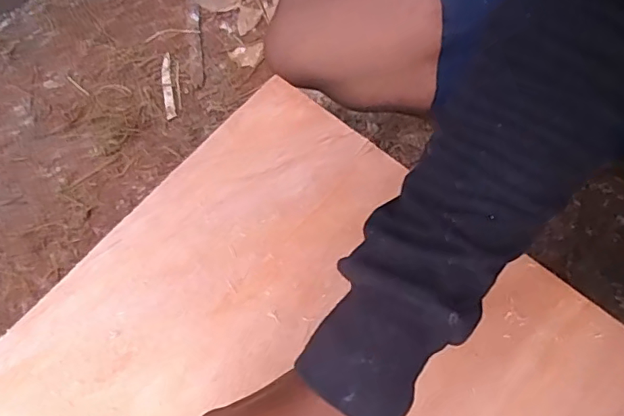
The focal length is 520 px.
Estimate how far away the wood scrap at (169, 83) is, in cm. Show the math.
Edges: (164, 55), (173, 120)
Physical size ≈ 9.6 cm
Size in the image = √((173 - 164)² + (120 - 55)²) = 66 px
Distance from the camera = focal length × physical size / size in the image = 520 × 9.6 / 66 = 75.6 cm
